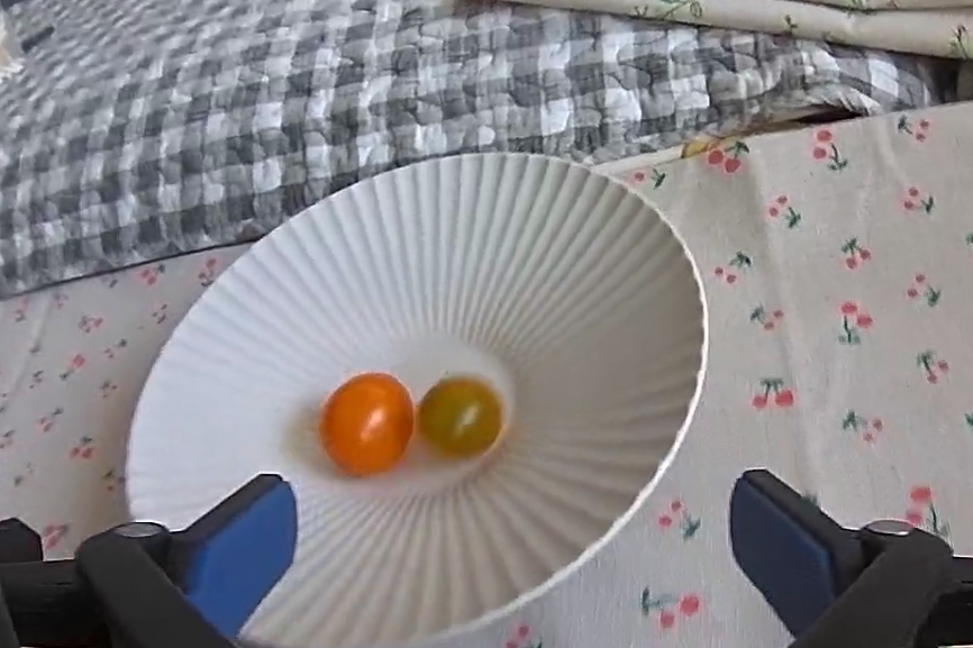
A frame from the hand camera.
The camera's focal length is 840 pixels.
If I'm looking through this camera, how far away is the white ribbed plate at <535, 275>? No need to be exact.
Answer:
I'd say 13 in.
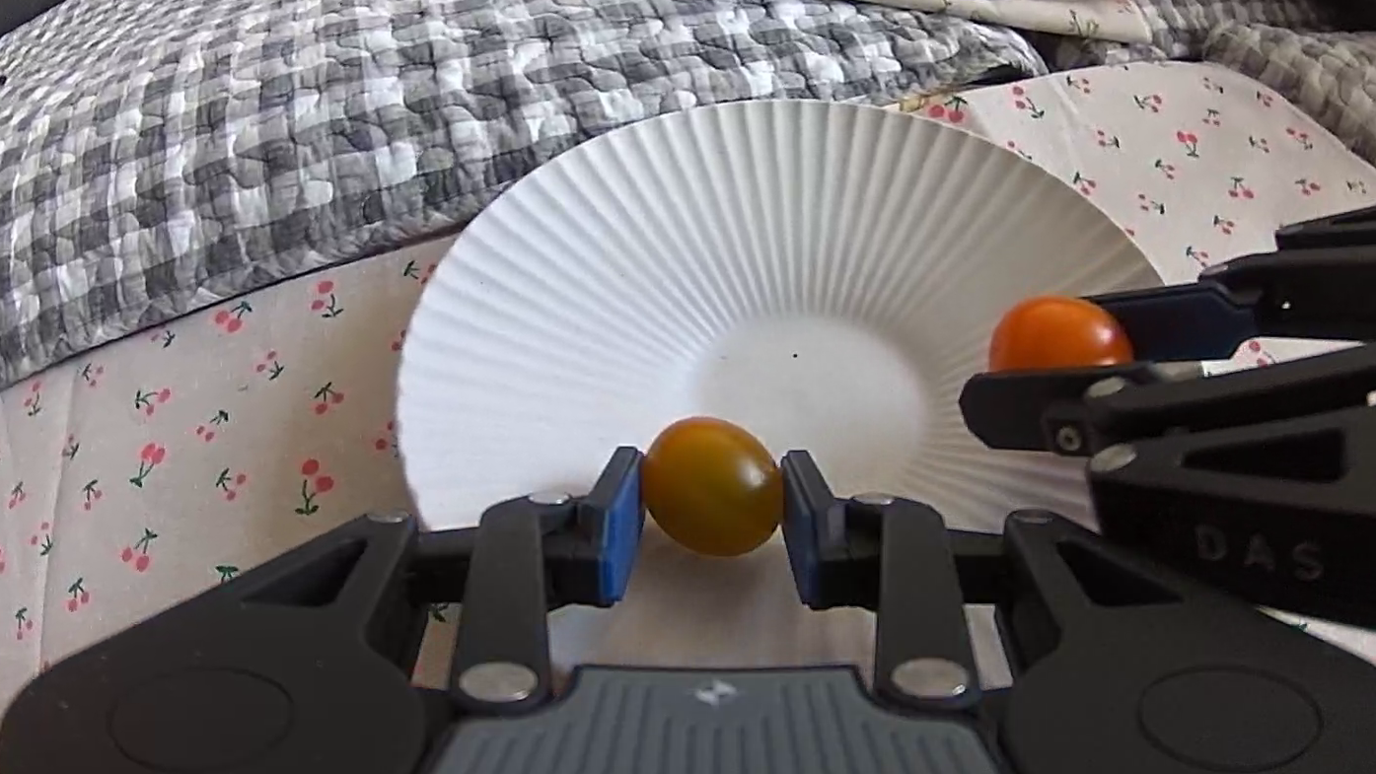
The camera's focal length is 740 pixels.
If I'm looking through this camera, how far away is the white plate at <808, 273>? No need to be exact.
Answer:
I'd say 9 in.
